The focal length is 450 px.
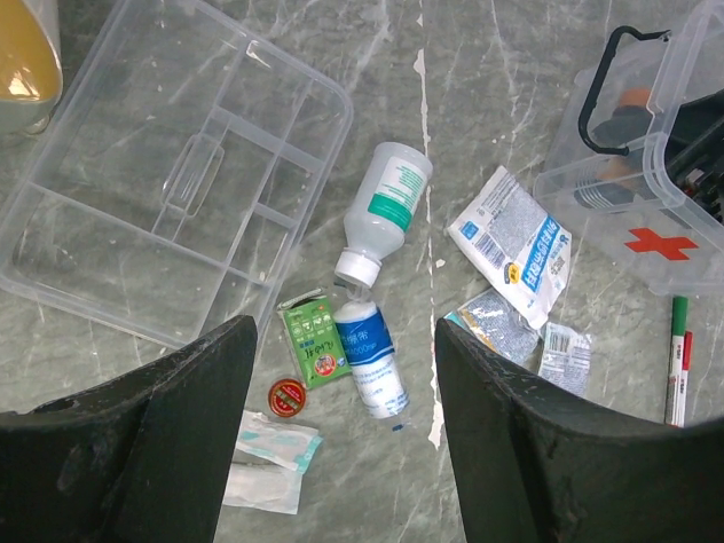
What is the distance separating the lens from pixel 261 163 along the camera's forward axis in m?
0.32

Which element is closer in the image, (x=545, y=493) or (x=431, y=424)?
(x=545, y=493)

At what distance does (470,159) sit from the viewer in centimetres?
38.2

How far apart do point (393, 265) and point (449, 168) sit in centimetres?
9.7

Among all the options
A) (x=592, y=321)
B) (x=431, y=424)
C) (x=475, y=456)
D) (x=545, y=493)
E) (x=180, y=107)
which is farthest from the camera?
(x=592, y=321)

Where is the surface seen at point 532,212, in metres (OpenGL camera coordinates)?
(0.145, 0.050, -0.380)

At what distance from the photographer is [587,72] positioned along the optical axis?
0.43 m

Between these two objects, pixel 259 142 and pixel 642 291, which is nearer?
pixel 259 142

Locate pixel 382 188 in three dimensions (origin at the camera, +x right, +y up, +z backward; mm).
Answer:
(14, 56, -305)

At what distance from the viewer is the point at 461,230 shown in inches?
13.73

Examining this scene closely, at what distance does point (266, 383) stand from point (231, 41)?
0.24m

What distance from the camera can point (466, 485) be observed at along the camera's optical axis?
0.347 feet

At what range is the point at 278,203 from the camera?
320mm

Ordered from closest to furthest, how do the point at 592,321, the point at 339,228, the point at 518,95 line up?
1. the point at 339,228
2. the point at 518,95
3. the point at 592,321

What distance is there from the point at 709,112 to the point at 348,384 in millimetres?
326

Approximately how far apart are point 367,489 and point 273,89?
1.000 feet

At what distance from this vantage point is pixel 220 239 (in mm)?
304

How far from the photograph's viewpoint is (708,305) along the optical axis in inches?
19.63

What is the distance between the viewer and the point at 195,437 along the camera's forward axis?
0.10 metres

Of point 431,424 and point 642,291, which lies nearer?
point 431,424

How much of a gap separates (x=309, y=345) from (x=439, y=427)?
14.0 cm

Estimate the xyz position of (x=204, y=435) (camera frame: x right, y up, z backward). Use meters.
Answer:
(-0.036, -0.037, -0.101)
